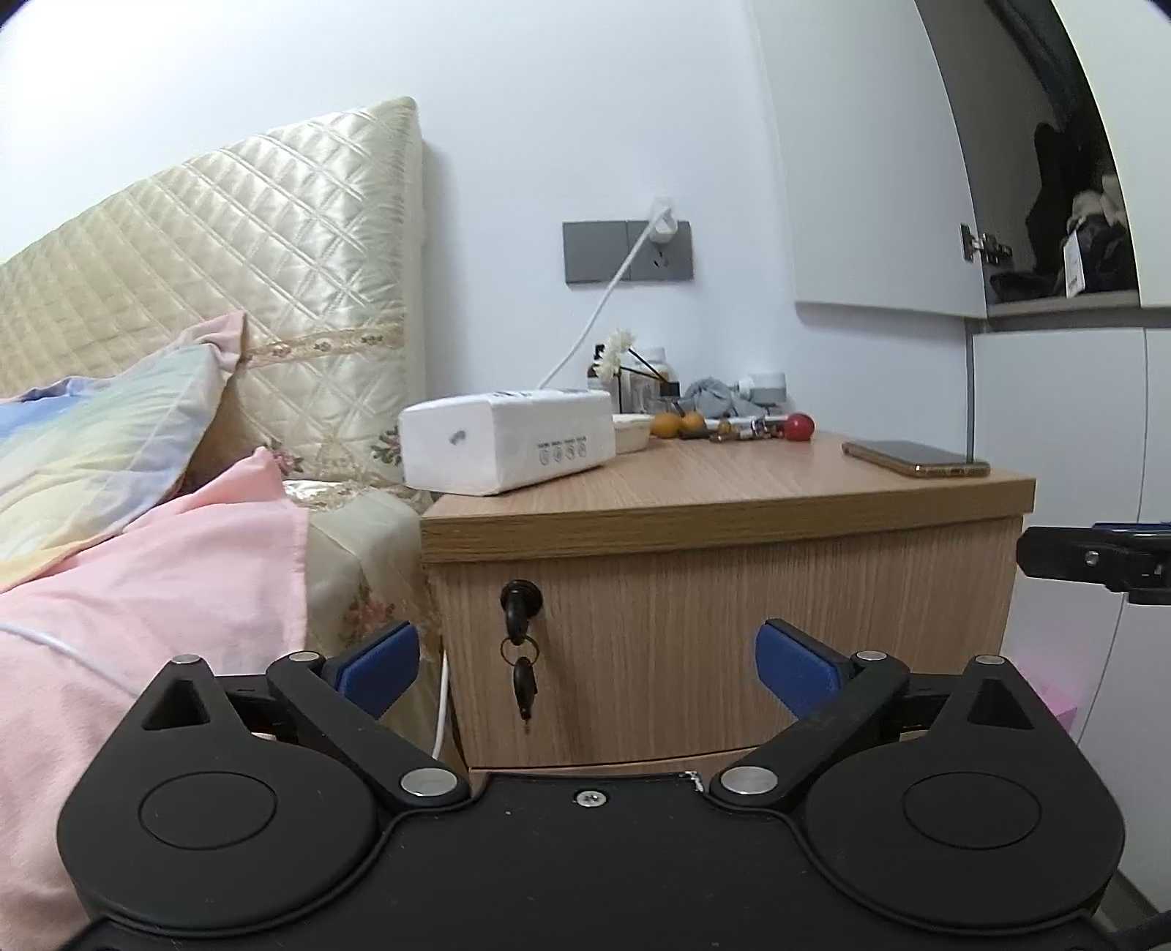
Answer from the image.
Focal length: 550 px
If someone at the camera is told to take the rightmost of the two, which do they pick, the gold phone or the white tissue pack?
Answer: the gold phone
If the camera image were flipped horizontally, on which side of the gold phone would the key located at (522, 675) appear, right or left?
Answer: right
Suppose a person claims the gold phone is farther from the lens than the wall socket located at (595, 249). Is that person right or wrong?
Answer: wrong
